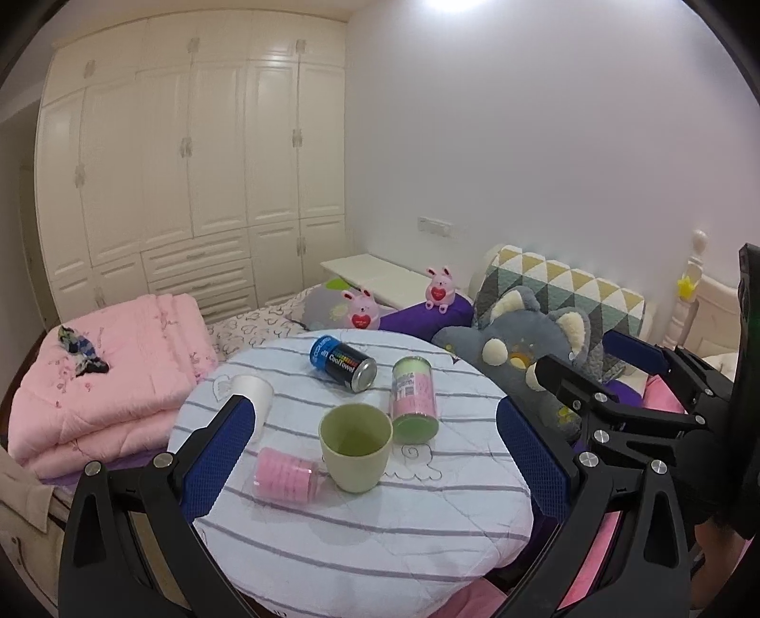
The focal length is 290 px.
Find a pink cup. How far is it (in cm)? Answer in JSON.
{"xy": [283, 477], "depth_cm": 27.8}
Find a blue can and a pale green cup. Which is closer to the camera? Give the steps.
Blue can: at (344, 363), depth ≈ 47.5 cm
Pale green cup: at (355, 432), depth ≈ 33.9 cm
Compare the depths: 33.9 < 47.5
Closer to the camera: pale green cup
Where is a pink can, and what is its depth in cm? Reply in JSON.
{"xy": [413, 395], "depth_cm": 39.1}
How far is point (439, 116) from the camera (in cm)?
127.0
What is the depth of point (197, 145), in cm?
140.0
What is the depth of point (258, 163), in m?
1.703
